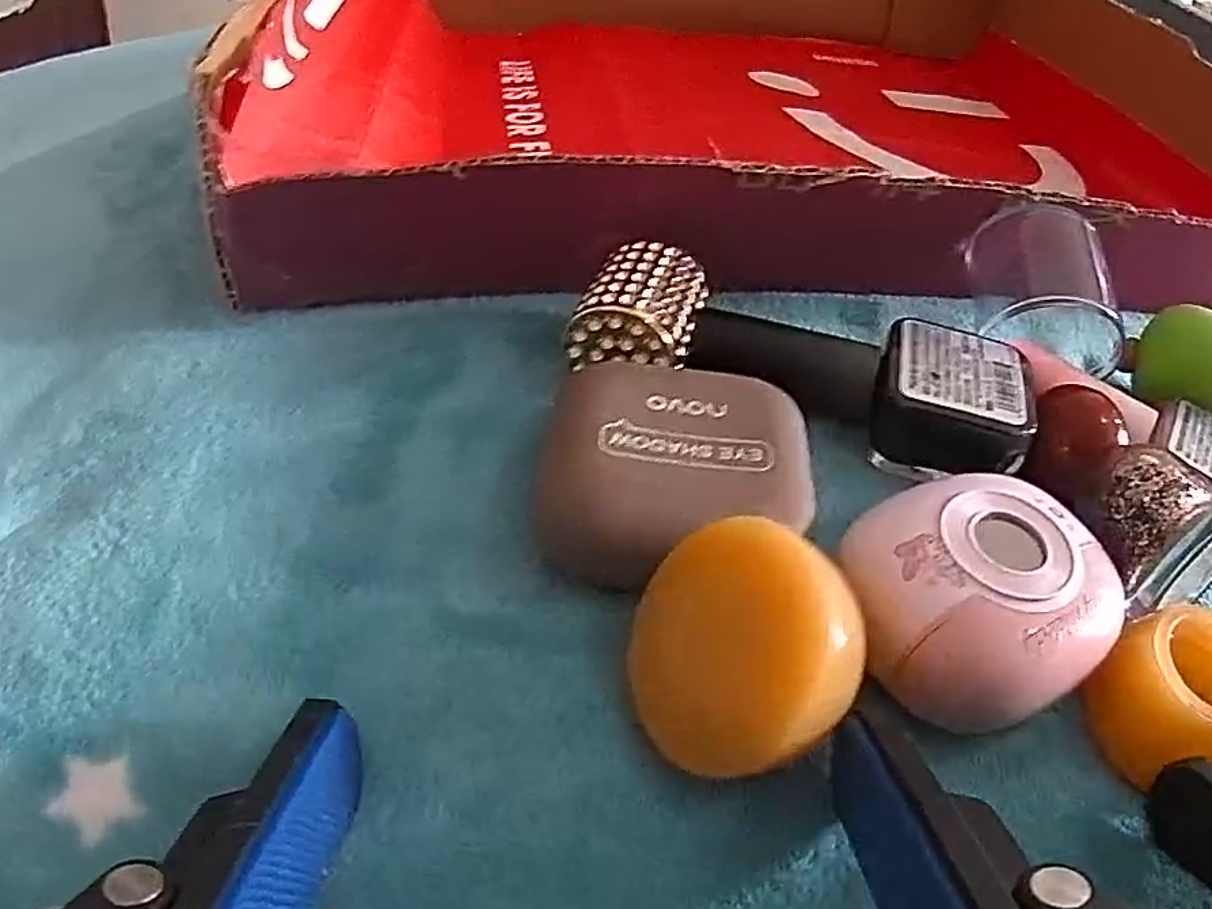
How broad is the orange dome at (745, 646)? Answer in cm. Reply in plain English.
The width across the orange dome at (745, 646) works out to 3.5 cm.

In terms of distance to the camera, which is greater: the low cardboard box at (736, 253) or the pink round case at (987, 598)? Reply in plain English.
Depth comparison of the low cardboard box at (736, 253) and the pink round case at (987, 598): the farther is the low cardboard box.

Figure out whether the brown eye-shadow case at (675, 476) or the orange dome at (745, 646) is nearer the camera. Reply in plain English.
Checking the orange dome at (745, 646) against the brown eye-shadow case at (675, 476), the one with less depth is the orange dome.

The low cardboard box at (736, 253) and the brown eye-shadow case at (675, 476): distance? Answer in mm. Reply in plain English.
A string stretched from the low cardboard box at (736, 253) to the brown eye-shadow case at (675, 476) would measure 83 mm.

